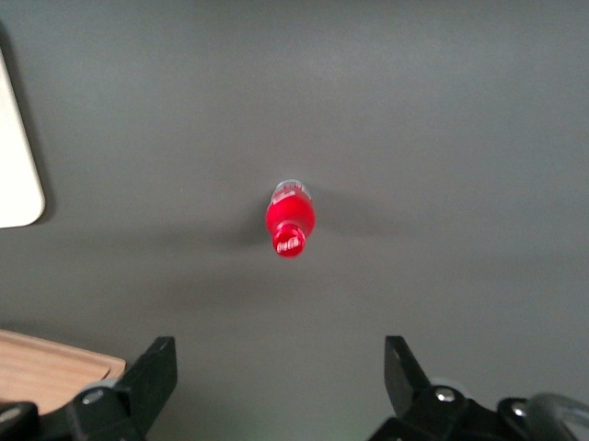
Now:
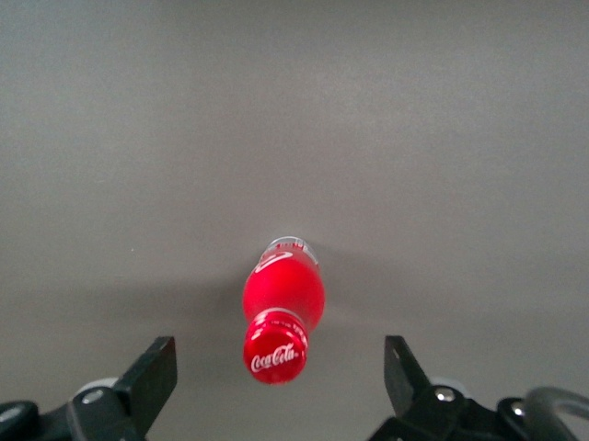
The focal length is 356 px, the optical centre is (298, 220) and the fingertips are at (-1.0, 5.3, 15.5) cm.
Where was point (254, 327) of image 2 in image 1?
[277, 230]
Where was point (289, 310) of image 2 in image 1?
[295, 222]
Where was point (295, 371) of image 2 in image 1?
[299, 251]
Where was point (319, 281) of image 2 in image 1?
[312, 209]
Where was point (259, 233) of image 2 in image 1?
[270, 178]
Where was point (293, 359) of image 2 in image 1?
[297, 246]
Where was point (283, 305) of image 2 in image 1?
[291, 220]
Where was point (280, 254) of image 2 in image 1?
[287, 192]
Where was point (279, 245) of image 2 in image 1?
[285, 186]
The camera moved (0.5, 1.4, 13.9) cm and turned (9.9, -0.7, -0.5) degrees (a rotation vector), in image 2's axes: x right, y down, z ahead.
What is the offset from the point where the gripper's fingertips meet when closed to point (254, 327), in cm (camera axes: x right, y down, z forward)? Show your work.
Same point in image 1: (277, 230)
Lens distortion: small
Corrected for the turn = (277, 230) rotated by (-9.9, 0.7, 0.5) degrees = (281, 292)
Shift in y = 292 − 327 = -35 px
Pixels from centre = 292 − 220 = 72 px
Depth = (focal length × move down − pixels from centre × move ahead) ÷ shift = (356 × 1.4 − 72 × 13.9) ÷ (-35) = (498.4 − 1000.8) ÷ (-35) = -502.4 ÷ (-35) = 14.4 cm
Right of the camera = (x − centre x) × depth ÷ focal length = (254 − 298) × 14.4 ÷ 356 = -1.8 cm
Down from the camera = (y − centre y) × depth ÷ focal length = (327 − 220) × 14.4 ÷ 356 = 4.3 cm
From the fingertips = (right, down, depth) − fingertips = (-1.8, 4.3, 14.4) − (-1.0, 5.3, 15.5) = (-0.8, -1.0, -1.1) cm
Between the fingers? maybe
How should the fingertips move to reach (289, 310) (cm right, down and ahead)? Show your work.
Same point in image 1: (295, 222)
Lens distortion: small
Corrected for the turn = (295, 222) rotated by (-9.9, 0.7, 0.5) degrees = (299, 284)
Shift in y = 284 − 310 = -26 px
Pixels from centre = 284 − 220 = 64 px
Depth = (focal length × move down − pixels from centre × move ahead) ÷ shift = (356 × 1.4 − 64 × 13.9) ÷ (-26) = (498.4 − 889.6) ÷ (-26) = -391.2 ÷ (-26) = 15.0 cm
Right of the camera = (x − centre x) × depth ÷ focal length = (289 − 298) × 15.0 ÷ 356 = -0.4 cm
Down from the camera = (y − centre y) × depth ÷ focal length = (310 − 220) × 15.0 ÷ 356 = 3.8 cm
From the fingertips = (right, down, depth) − fingertips = (-0.4, 3.8, 15.0) − (-1.0, 5.3, 15.5) = (0.6, -1.5, -0.5) cm
Between the fingers? maybe
